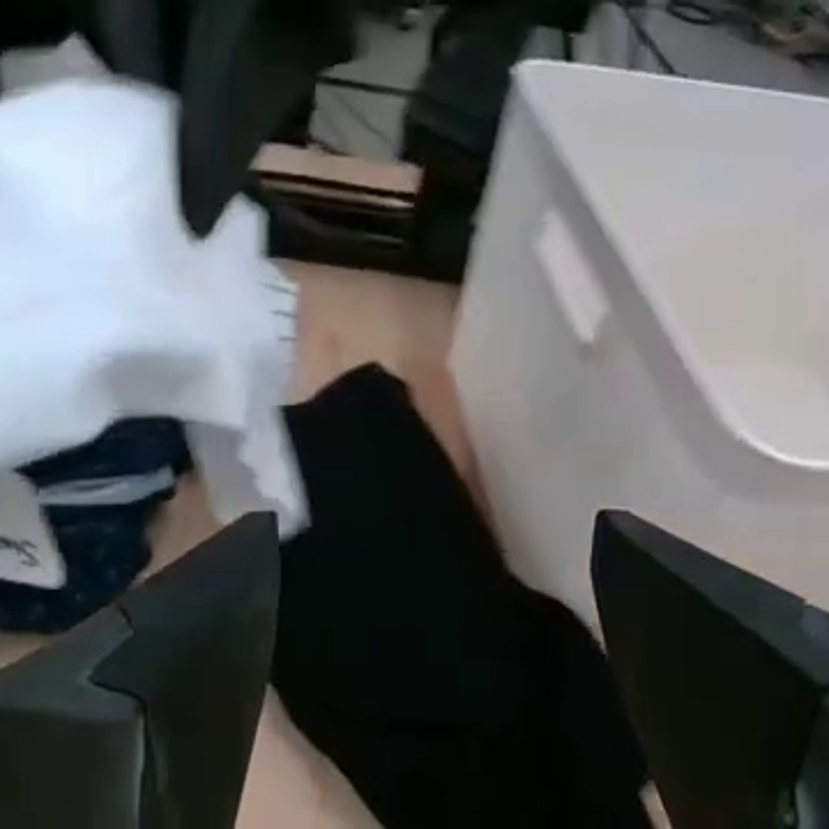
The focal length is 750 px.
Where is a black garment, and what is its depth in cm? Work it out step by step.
Location: (440, 678)
Edge pixels: (308, 735), (515, 581)
Span in the image = sqrt((515 - 308)**2 + (735 - 581)**2) = 258 px
True span ~ 12.4 cm
Depth = focal length * true span / span in the image = 750 * 12.4 / 258 = 36.0 cm
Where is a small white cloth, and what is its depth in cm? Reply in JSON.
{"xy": [72, 321], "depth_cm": 13.9}
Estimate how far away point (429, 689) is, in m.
0.343
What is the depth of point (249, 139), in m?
0.183
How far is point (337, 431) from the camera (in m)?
0.390
